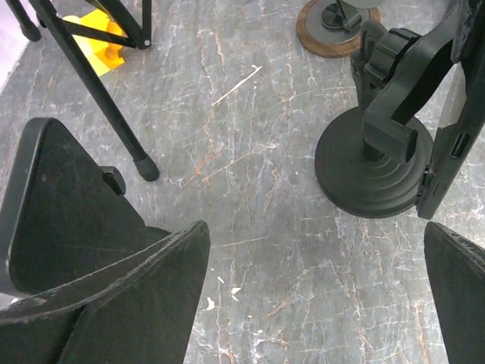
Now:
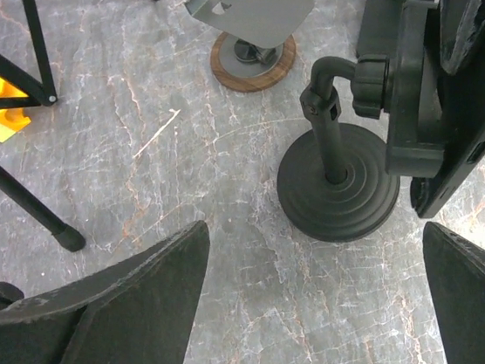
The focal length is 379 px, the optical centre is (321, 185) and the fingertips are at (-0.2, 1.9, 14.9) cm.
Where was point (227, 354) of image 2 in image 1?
[278, 296]
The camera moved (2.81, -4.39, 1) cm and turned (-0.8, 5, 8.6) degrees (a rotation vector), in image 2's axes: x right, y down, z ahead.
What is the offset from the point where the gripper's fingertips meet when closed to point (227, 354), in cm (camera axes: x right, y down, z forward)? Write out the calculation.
Same point in image 1: (278, 296)
Lens distortion: small
Without the rotation = (278, 296) rotated by (0.8, -5, -8.6) degrees = (261, 299)
Shift in y = 299 - 354 = -55 px
Pixels from centre = 299 - 185 = 114 px
Depth = (focal length * move down - pixels from centre * move ahead) / shift = (379 * (-4.39) - 114 * 1) / (-55) = (-1663.81 - 114) / (-55) = -1777.81 / (-55) = 32.3 cm
Right of the camera: about -8.1 cm
Down from the camera: about 14.5 cm
From the fingertips = (right, down, depth) - fingertips = (-8.1, 14.5, 32.3) - (-0.2, 1.9, 14.9) = (-7.9, 12.6, 17.4) cm
Between the fingers? no
